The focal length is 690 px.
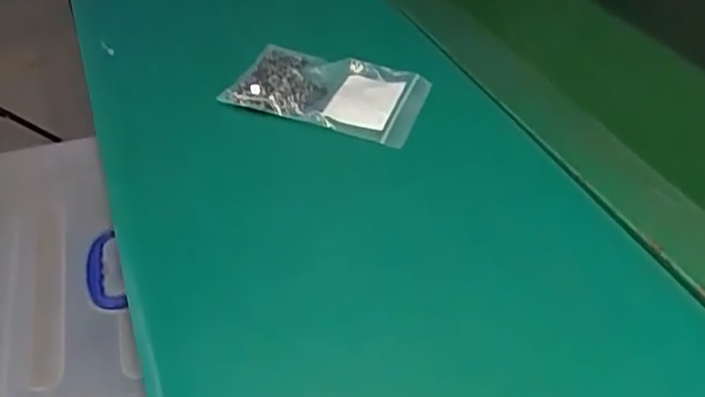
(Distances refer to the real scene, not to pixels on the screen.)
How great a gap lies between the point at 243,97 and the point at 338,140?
84 mm

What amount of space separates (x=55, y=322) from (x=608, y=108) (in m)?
0.947

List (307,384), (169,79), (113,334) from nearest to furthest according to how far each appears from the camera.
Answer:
1. (307,384)
2. (169,79)
3. (113,334)

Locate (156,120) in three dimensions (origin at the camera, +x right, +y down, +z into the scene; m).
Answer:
(-0.305, -0.122, 1.066)

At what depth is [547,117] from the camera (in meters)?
1.221

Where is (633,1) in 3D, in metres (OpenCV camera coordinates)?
(0.422, -0.296, 1.029)

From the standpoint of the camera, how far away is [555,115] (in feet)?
3.971

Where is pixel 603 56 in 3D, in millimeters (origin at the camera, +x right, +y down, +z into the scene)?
(402, -228, 1098)

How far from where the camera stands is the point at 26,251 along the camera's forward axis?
101.6 cm

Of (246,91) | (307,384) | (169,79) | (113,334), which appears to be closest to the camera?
(246,91)

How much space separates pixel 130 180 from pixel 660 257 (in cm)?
96.9

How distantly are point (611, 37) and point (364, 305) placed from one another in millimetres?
669

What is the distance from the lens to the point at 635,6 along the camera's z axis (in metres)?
1.029

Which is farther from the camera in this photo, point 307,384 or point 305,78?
point 307,384

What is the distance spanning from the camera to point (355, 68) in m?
0.577

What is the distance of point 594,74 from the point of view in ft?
3.734

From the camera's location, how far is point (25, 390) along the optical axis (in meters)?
0.765

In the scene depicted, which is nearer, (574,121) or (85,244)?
(85,244)

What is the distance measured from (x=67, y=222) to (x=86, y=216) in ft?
0.134

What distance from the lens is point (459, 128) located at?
0.537m

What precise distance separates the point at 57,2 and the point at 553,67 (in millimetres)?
1032

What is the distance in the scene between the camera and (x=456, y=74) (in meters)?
0.629

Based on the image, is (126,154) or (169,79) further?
(126,154)
